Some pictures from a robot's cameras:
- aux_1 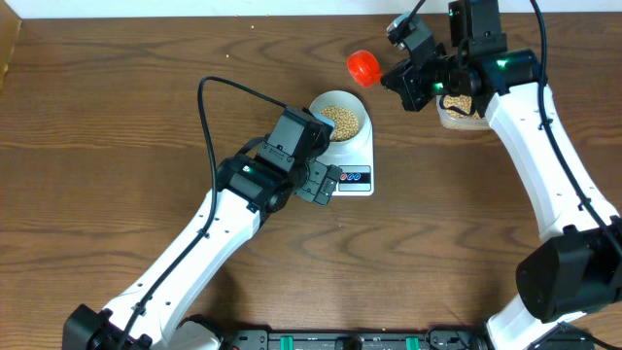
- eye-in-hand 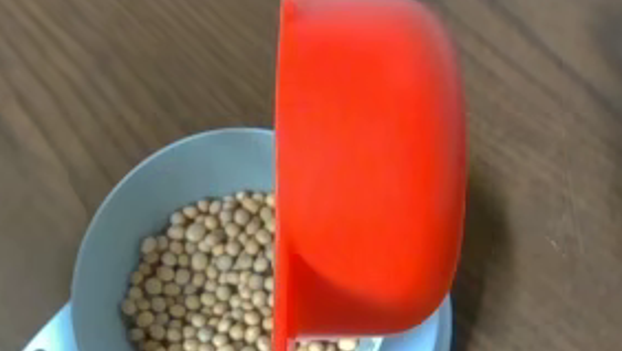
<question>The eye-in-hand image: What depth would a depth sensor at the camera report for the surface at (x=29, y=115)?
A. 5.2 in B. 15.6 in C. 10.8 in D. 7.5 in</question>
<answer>B. 15.6 in</answer>
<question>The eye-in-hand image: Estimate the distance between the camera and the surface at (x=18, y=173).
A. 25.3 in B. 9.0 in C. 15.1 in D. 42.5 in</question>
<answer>C. 15.1 in</answer>
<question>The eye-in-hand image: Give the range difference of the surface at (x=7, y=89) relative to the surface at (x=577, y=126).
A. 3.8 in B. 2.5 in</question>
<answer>B. 2.5 in</answer>
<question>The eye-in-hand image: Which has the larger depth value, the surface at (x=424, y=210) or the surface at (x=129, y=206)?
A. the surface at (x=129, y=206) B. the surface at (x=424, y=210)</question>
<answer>A. the surface at (x=129, y=206)</answer>
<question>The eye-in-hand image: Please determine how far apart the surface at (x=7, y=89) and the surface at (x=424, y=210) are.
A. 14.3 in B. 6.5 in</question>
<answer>A. 14.3 in</answer>
